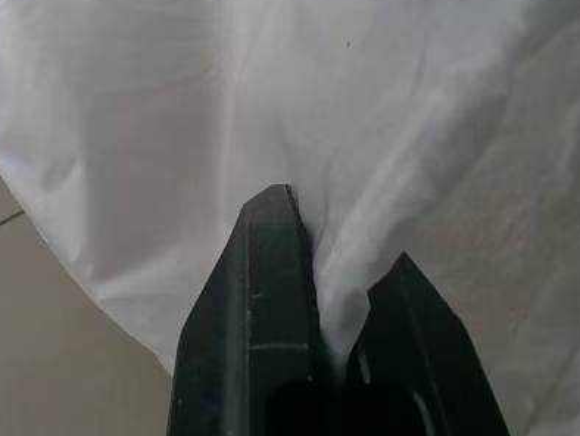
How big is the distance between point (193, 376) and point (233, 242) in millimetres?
18

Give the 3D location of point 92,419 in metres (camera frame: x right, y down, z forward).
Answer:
(-0.052, 0.053, 0.153)

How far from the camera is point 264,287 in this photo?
6.5 centimetres

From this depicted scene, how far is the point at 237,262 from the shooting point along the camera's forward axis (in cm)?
6.9

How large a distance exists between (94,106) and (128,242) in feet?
0.110

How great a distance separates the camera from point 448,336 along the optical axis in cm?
6.6

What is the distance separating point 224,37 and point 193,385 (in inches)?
3.78

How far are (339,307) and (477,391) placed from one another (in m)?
0.016

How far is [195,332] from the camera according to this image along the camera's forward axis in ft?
0.208

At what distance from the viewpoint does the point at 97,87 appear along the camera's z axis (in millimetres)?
134

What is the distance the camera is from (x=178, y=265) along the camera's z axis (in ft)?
0.408

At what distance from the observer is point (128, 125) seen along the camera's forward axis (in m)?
0.132

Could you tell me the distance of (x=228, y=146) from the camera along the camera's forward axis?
0.124 metres

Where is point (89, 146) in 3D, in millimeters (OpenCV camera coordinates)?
(-46, -16, 130)

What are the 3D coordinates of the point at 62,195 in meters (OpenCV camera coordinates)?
(-0.052, -0.005, 0.131)

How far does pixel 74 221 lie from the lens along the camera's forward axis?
0.422 feet
